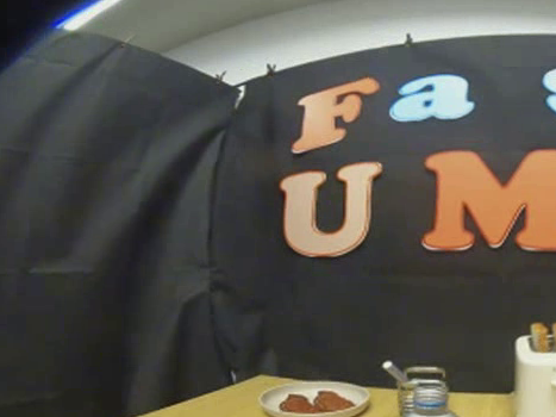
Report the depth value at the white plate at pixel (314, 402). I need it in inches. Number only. 27.8
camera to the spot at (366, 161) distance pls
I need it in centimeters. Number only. 109.9
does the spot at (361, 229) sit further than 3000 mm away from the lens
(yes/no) No.
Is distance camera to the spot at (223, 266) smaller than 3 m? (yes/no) Yes.
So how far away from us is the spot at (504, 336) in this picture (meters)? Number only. 0.747
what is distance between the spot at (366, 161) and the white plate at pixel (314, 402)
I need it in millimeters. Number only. 740
